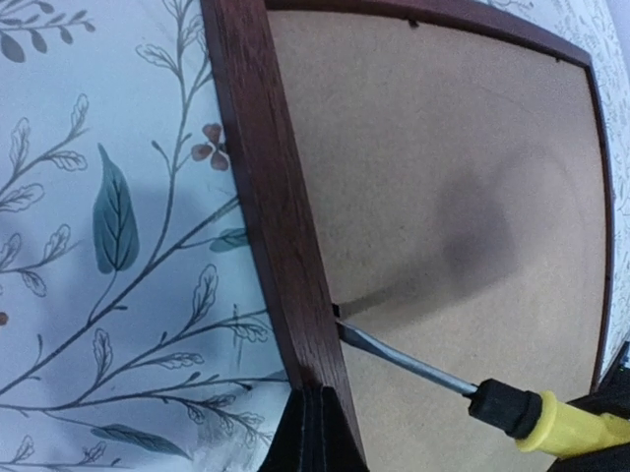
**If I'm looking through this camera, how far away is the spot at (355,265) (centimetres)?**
about 10.8 cm

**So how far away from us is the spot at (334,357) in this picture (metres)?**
about 0.098 m

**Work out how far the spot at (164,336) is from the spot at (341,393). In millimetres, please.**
about 58 mm

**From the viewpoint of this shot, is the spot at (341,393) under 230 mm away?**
yes

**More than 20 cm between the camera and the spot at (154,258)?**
no

